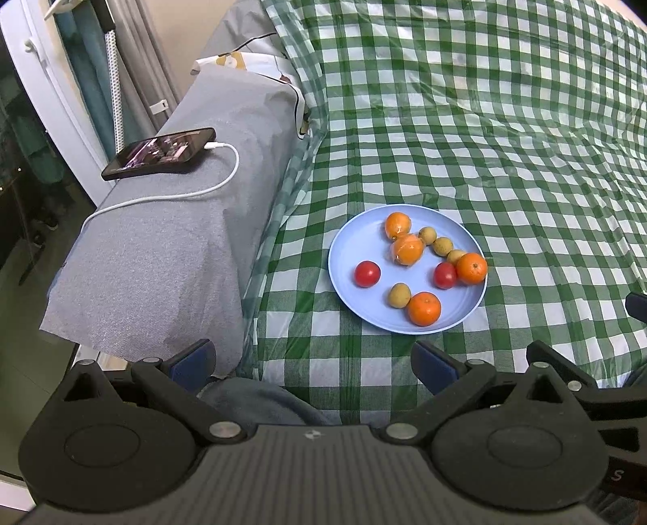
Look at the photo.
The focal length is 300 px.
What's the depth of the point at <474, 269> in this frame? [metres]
0.310 m
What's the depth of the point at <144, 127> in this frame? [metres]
0.689 m
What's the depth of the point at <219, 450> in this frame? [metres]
0.051 m
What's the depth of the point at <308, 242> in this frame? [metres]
0.400 m
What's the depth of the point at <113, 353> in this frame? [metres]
0.195 m
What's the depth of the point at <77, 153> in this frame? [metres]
0.698 m
